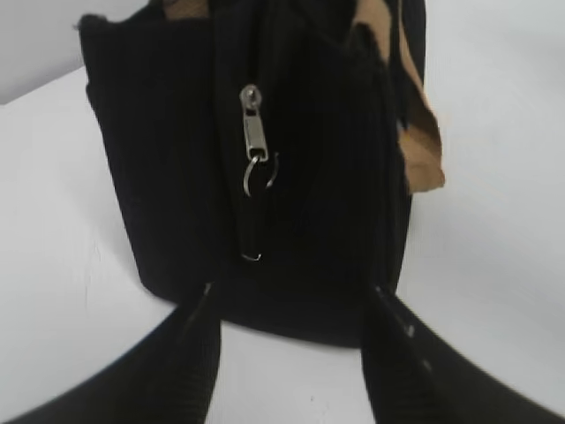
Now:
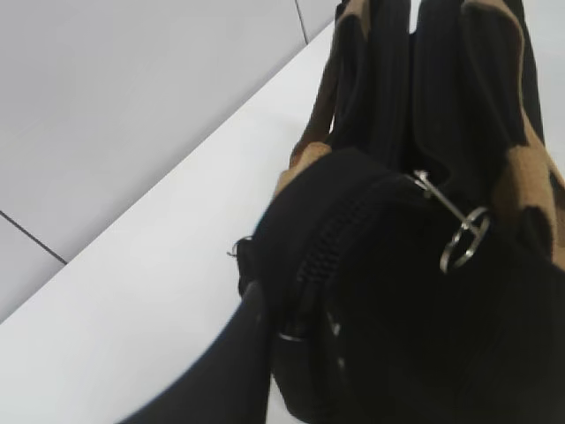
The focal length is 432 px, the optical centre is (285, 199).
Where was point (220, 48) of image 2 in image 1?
out of view
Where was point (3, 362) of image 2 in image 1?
out of view
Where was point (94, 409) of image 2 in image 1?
out of view
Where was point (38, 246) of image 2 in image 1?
out of view
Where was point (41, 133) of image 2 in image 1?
out of view
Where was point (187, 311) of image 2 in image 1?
[45, 196]
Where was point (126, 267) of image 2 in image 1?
out of view
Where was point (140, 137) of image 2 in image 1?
[40, 33]
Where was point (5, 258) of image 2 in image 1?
out of view
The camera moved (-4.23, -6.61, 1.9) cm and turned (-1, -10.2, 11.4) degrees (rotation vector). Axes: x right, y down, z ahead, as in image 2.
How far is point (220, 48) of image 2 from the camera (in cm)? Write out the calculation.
Same point in image 1: out of view, so can't triangulate
Depth ≈ 48.9 cm
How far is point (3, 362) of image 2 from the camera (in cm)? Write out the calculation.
Same point in image 1: out of view, so can't triangulate
Depth ≈ 37.1 cm
